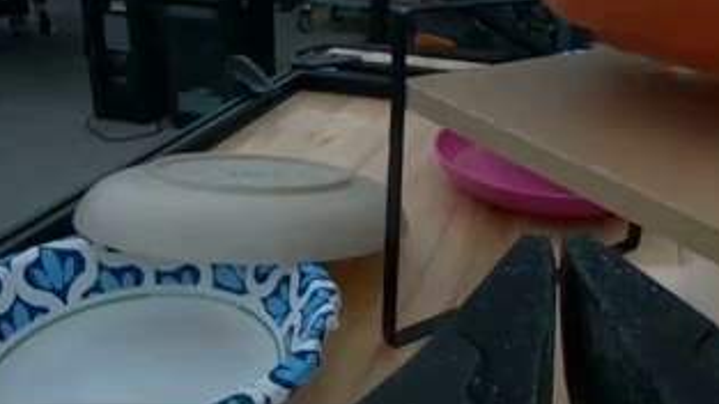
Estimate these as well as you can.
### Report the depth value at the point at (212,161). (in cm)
50.4 centimetres

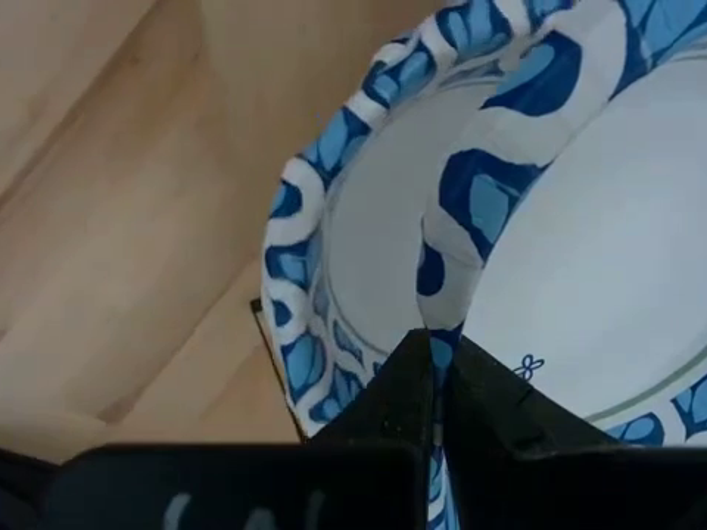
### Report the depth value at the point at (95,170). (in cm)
29.6 centimetres

